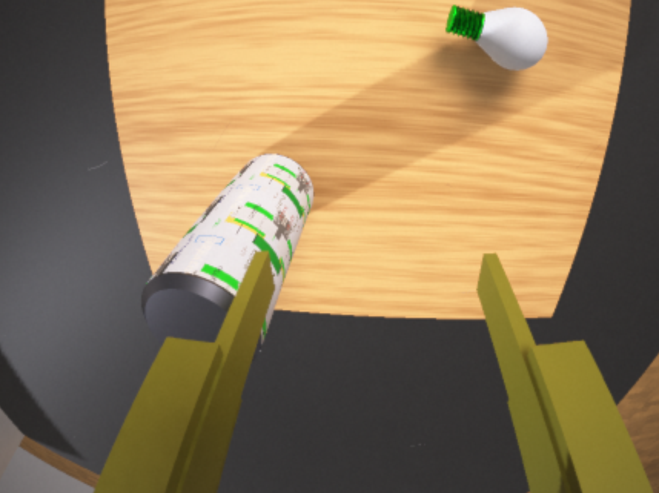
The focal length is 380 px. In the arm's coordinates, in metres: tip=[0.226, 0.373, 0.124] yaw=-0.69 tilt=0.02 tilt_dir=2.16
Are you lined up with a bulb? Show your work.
Bulb: pixel (503, 34)
Spot straight below the gripper: (381, 150)
Error right in the picture ≈ 0.061 m
Error up in the picture ≈ 0.076 m
Picture right, in the arm's axes = (cos(yaw), sin(yaw)) = (cos(-0.69), sin(-0.69)) = (0.771, -0.637)
Picture up, in the arm's axes = (-sin(yaw), cos(yaw)) = (0.637, 0.771)
Move = error right × picture right + error up × picture up = 0.061 × (0.771, -0.637) + 0.076 × (0.637, 0.771) = (0.095, 0.020) m
Target = tip + move = (0.226, 0.373) + (0.095, 0.020) = (0.321, 0.393) m
Distance to move = √(0.095² + 0.020²) = 0.097 m
Lined up (within 0.02 m)? 0.097 ≥ 0.02, so no
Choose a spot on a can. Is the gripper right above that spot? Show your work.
Can: pixel (228, 251)
Spot straight below the gripper: (381, 150)
Error right in the picture ≈ -0.059 m
Error up in the picture ≈ -0.003 m
Picture right, in the arm's axes = (cos(yaw), sin(yaw)) = (cos(-0.69), sin(-0.69)) = (0.771, -0.637)
Picture up, in the arm's axes = (-sin(yaw), cos(yaw)) = (0.637, 0.771)
Move = error right × picture right + error up × picture up = -0.059 × (0.771, -0.637) + (-0.003) × (0.637, 0.771) = (-0.047, 0.035) m
Target = tip + move = (0.226, 0.373) + (-0.047, 0.035) = (0.179, 0.408) m
Distance to move = √((-0.047)² + 0.035²) = 0.059 m
Lined up (within 0.02 m)? 0.059 ≥ 0.02, so no
